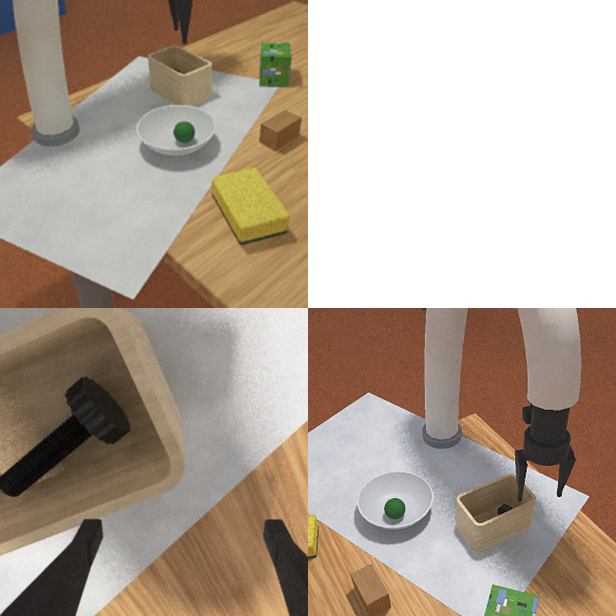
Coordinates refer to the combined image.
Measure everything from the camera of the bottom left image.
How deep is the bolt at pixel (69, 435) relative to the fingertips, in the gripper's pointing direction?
approximately 2.5 in
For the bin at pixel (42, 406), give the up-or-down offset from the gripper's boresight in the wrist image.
up 1.2 in
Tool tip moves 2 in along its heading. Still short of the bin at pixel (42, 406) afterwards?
yes
